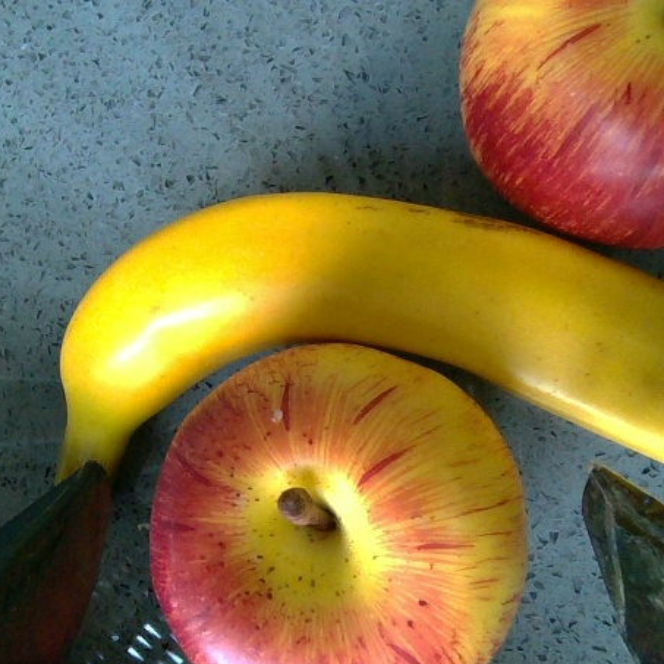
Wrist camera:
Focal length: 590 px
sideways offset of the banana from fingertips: right: 49 millimetres
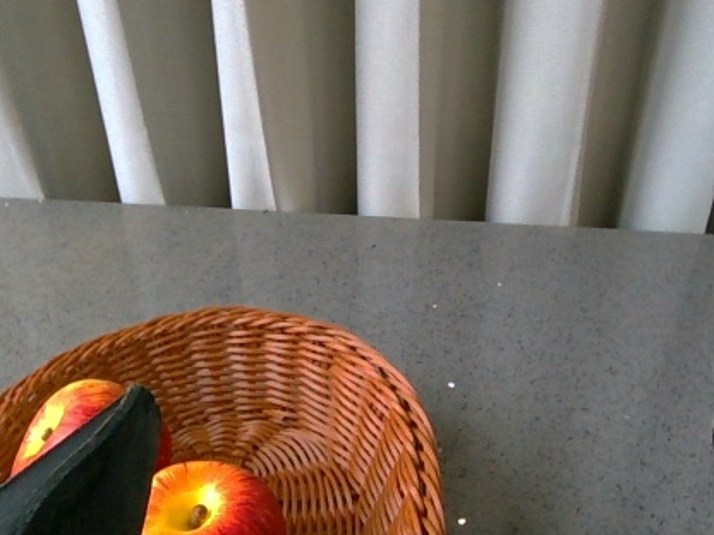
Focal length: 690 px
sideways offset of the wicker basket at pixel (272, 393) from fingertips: left: 68 millimetres
